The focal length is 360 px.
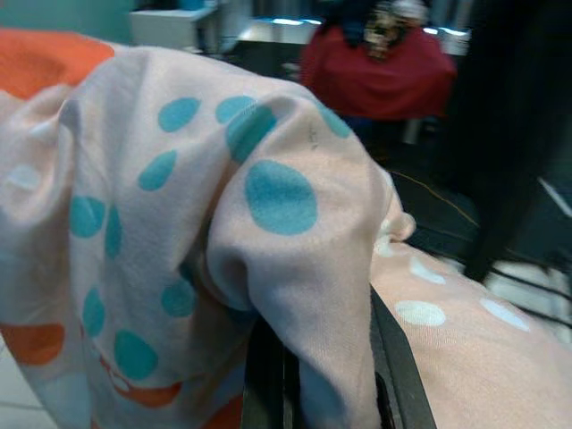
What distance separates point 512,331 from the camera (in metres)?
0.108

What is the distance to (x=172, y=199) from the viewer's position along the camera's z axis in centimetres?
7.1

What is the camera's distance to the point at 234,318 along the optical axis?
0.264ft

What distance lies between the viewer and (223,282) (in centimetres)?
6.8

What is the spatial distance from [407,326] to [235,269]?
65mm

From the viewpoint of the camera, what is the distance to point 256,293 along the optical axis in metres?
0.063

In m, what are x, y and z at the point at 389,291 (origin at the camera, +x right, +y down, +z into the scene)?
(0.035, 0.027, 0.122)

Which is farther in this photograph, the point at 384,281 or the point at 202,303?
the point at 384,281

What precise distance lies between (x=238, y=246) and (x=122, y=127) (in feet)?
0.159

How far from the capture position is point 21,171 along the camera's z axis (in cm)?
10.4

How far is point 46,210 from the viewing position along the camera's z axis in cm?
9.7

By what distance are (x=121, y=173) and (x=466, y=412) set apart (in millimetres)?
96

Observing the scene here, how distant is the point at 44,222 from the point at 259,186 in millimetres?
69

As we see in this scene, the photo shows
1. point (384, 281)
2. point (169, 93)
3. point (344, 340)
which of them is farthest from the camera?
point (384, 281)

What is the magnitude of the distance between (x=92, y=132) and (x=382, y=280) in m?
0.101

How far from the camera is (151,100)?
0.087 metres

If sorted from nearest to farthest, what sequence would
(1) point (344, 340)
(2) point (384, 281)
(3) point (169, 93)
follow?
(1) point (344, 340) < (3) point (169, 93) < (2) point (384, 281)

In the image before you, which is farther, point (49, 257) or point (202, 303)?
point (49, 257)

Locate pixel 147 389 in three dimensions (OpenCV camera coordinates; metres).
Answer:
(-0.033, 0.042, 0.086)

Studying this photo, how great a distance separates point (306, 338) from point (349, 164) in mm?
35

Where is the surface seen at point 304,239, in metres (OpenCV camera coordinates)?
(0.003, 0.005, 0.062)

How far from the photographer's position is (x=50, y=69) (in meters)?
0.126

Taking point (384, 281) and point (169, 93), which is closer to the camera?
point (169, 93)
